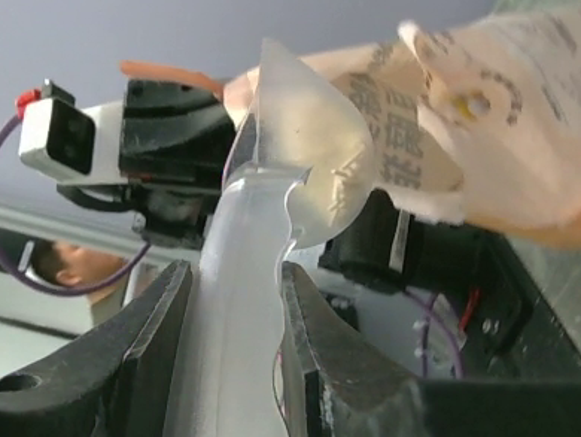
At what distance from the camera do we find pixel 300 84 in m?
0.188

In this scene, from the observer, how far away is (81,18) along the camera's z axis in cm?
71.7

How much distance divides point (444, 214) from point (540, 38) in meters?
0.094

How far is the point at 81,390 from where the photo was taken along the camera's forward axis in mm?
66

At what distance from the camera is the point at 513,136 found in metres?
0.266

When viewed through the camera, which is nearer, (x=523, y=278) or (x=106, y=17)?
(x=523, y=278)

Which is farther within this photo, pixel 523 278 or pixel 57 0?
pixel 57 0

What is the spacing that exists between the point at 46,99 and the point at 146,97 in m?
0.063

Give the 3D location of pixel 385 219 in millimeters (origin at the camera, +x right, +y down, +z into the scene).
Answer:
(79, 1, 499)

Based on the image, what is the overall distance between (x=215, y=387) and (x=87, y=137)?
0.966 feet

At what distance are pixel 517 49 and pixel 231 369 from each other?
0.722 ft

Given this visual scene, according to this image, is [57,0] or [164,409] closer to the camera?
[164,409]

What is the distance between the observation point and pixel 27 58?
73.9cm

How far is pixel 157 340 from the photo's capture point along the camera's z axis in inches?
3.69

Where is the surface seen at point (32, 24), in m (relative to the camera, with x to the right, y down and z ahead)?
(-0.330, -0.247, 0.719)

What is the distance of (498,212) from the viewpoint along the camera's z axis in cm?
27.2

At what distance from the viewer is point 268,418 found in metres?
0.114

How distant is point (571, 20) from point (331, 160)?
0.174 meters

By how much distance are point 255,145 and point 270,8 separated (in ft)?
1.951

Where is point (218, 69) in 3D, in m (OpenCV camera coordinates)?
(-0.094, -0.194, 0.751)

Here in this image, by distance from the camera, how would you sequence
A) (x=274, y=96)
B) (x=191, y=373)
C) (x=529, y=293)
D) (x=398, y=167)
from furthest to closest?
1. (x=529, y=293)
2. (x=398, y=167)
3. (x=274, y=96)
4. (x=191, y=373)

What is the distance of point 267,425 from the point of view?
113 mm

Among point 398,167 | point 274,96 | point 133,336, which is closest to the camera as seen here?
point 133,336
